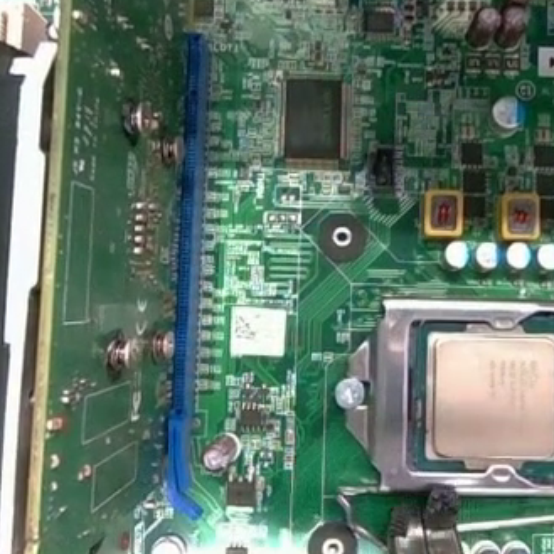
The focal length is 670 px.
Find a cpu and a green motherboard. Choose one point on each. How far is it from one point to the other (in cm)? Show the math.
Cpu: pixel (495, 383), depth ≈ 15.8 cm
Green motherboard: pixel (378, 64), depth ≈ 16.7 cm
Gap in the image plane ≈ 8.3 cm
Depth gap = 16.7 − 15.8 = 0.9 cm
Distance = √(gap in the image plane² + depth gap²) = √(8.3² + 0.9²) = 8.3 cm
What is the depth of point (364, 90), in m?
0.166
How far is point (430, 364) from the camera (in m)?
0.158
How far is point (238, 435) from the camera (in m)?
0.160
